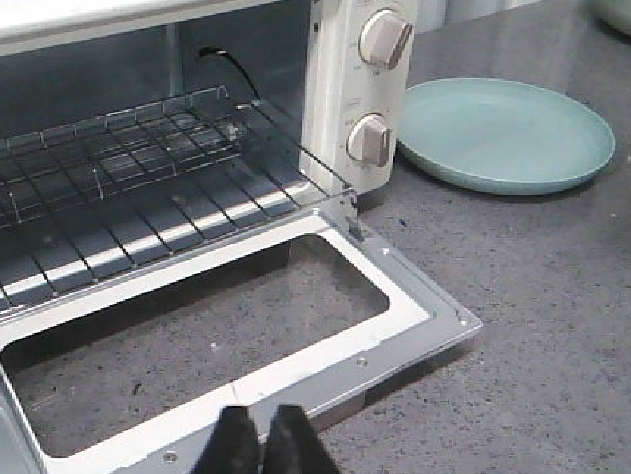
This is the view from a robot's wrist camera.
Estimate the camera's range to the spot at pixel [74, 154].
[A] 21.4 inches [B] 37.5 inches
[A] 21.4 inches

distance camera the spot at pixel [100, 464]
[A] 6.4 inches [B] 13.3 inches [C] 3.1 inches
[B] 13.3 inches

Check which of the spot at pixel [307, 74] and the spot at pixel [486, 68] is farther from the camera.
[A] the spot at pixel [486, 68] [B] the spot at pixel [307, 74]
[A] the spot at pixel [486, 68]

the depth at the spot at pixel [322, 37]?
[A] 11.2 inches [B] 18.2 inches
[B] 18.2 inches

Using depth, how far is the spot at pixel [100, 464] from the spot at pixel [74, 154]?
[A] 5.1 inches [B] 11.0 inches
[B] 11.0 inches

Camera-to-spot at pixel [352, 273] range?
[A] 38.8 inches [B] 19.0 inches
[B] 19.0 inches

